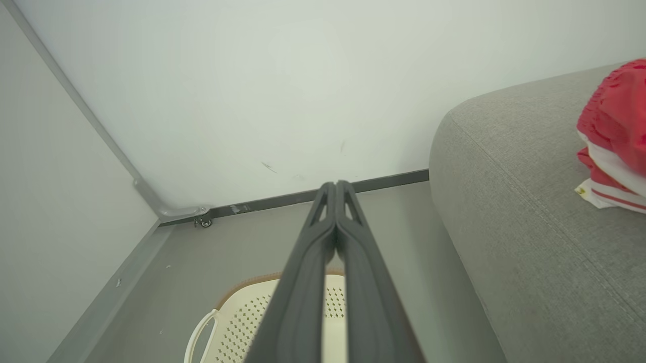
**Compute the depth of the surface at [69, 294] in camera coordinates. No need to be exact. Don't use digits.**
Sixty-seven centimetres.

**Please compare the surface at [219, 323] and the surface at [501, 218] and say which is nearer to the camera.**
The surface at [501, 218].

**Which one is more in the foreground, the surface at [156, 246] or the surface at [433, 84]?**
The surface at [433, 84].

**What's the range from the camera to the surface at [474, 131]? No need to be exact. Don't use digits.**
Forty-two centimetres.

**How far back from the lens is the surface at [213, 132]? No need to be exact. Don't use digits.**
Eighty-four centimetres.

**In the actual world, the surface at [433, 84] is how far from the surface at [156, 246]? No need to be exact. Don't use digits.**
One hundred fifteen centimetres.

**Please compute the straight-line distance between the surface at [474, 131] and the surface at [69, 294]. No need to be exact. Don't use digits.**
One hundred eight centimetres.

